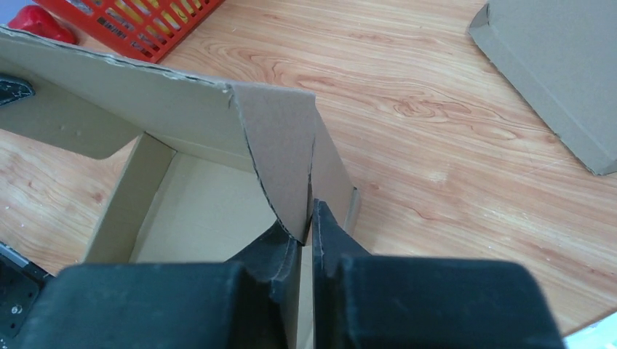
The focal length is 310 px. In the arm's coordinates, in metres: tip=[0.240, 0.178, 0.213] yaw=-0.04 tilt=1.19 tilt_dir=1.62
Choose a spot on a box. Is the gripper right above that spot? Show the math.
Box: pixel (204, 182)
Going straight down, the gripper lands at: (344, 244)
Gap right in the image ≈ -0.170 m
Gap up in the image ≈ 0.078 m
Image right, in the arm's axes = (cos(yaw), sin(yaw)) = (cos(-0.04), sin(-0.04)) = (0.999, -0.040)
Image up, in the arm's axes = (-sin(yaw), cos(yaw)) = (0.040, 0.999)
Move = gap right × image right + gap up × image up = -0.170 × (0.999, -0.040) + 0.078 × (0.040, 0.999) = (-0.167, 0.085) m
Goal = tip + move = (0.240, 0.178) + (-0.167, 0.085) = (0.073, 0.263) m
Length of the move = √((-0.167)² + 0.085²) = 0.187 m
Lined up (within 0.02 m)? 0.187 ≥ 0.02, so no
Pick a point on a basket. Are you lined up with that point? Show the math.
Basket: pixel (140, 27)
Going straight down, the gripper lands at: (344, 244)
Gap right in the image ≈ -0.244 m
Gap up in the image ≈ 0.271 m
Image right, in the arm's axes = (cos(yaw), sin(yaw)) = (cos(-0.04), sin(-0.04)) = (0.999, -0.040)
Image up, in the arm's axes = (-sin(yaw), cos(yaw)) = (0.040, 0.999)
Move = gap right × image right + gap up × image up = -0.244 × (0.999, -0.040) + 0.271 × (0.040, 0.999) = (-0.233, 0.280) m
Goal = tip + move = (0.240, 0.178) + (-0.233, 0.280) = (0.007, 0.458) m
Length of the move = √((-0.233)² + 0.280²) = 0.364 m
Lined up (within 0.02 m)? 0.364 ≥ 0.02, so no
